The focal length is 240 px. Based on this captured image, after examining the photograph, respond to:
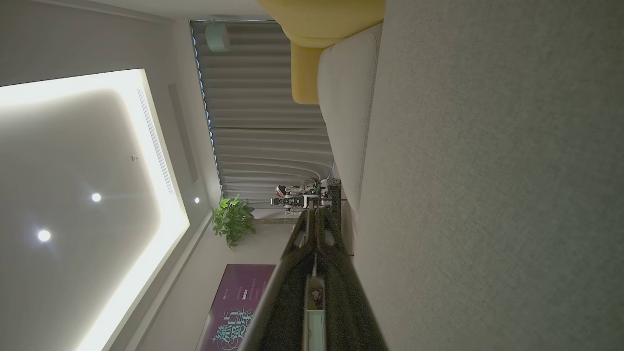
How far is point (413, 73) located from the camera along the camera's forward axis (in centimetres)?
24.5

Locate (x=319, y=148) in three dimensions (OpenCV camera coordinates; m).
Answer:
(0.134, -0.458, 4.199)

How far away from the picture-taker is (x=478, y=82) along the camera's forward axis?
0.159m

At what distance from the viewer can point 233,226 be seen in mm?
4169

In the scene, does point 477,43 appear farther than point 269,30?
No

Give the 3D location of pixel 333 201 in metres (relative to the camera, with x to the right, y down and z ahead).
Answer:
(0.288, 0.344, 3.203)

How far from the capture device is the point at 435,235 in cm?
21.6

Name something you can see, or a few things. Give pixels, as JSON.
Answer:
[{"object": "plant", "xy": [234, 219]}]

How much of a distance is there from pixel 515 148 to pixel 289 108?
3.956m

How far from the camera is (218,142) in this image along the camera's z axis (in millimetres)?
4206

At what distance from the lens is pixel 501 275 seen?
0.150 m

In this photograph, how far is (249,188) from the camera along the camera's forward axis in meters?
4.614

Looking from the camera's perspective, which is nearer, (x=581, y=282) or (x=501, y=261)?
(x=581, y=282)

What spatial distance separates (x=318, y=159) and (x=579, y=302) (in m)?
4.198

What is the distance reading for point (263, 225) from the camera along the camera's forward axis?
413.7 centimetres

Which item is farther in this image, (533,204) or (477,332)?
(477,332)

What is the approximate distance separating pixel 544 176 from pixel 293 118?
13.113 ft

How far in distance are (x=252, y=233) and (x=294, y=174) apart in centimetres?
125.4
